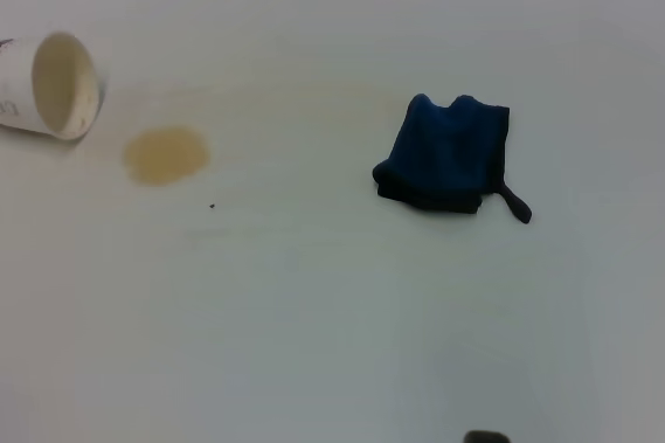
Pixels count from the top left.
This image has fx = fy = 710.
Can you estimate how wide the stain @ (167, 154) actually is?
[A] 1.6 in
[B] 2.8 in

[B]

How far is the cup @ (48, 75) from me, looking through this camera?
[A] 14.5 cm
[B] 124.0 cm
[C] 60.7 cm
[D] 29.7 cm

[C]

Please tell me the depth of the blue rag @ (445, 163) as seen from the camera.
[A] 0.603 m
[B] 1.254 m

[A]

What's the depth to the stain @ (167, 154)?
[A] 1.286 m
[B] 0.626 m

[B]

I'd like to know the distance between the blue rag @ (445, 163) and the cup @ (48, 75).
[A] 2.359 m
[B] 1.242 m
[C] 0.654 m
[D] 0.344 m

[D]

